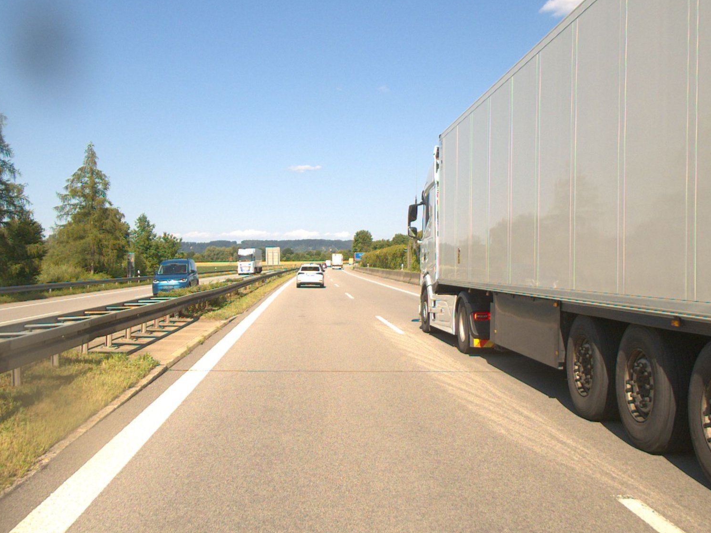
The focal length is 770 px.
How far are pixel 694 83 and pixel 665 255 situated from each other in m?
1.24

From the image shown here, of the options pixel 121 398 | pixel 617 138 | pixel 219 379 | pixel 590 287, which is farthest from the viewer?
pixel 219 379

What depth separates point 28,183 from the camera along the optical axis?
47.0 metres

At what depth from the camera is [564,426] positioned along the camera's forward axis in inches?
286

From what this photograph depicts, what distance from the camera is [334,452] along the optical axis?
618 cm

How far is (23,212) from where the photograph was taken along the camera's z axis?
4744cm

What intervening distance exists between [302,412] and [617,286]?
325cm

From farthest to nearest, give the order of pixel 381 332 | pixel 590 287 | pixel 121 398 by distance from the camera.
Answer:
1. pixel 381 332
2. pixel 121 398
3. pixel 590 287

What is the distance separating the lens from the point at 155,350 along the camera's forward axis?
12118 mm

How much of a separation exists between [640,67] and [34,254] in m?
51.3

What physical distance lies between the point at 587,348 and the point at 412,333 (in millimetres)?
8907

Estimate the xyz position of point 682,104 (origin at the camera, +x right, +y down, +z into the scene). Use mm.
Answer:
(2411, -1139, 5769)

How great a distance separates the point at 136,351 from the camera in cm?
1193

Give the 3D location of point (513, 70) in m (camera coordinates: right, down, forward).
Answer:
(2.11, -2.51, 10.38)

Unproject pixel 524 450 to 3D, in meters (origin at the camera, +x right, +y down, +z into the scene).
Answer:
(1.39, 1.43, 6.36)

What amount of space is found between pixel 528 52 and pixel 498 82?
57.9 inches

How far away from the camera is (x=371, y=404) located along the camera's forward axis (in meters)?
8.20

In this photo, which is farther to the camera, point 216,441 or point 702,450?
point 216,441

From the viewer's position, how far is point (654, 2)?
6.22 meters

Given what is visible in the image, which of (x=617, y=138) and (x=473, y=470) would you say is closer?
(x=473, y=470)

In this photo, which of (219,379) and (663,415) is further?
(219,379)

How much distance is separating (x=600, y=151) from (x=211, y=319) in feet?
43.3

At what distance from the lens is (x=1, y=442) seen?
6.04 m
